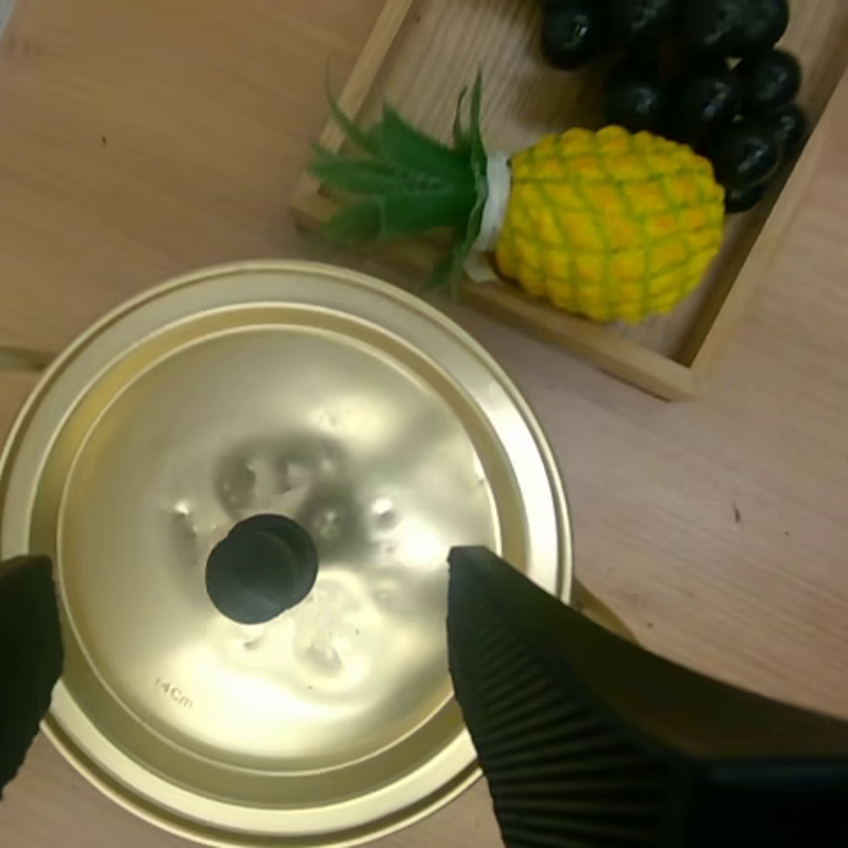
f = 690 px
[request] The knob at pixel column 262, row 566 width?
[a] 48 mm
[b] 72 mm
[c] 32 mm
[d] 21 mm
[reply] c
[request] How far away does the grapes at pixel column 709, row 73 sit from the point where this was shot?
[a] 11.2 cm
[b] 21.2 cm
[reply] b
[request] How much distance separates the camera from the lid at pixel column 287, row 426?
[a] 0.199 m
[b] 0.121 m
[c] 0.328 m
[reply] a
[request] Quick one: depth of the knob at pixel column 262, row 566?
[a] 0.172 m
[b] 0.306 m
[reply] a
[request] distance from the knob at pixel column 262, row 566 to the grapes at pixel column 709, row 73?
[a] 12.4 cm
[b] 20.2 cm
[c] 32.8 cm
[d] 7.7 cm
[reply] b
